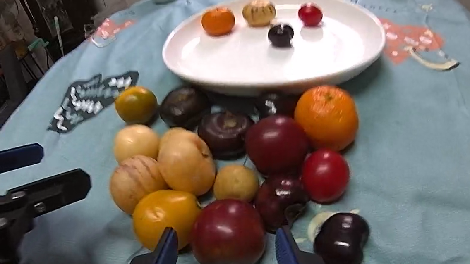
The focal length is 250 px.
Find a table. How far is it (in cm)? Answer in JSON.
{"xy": [437, 155], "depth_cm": 14.4}
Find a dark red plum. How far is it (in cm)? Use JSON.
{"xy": [228, 234], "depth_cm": 12.0}
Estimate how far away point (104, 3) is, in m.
1.336
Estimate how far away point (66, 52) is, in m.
1.436
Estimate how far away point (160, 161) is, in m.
0.160
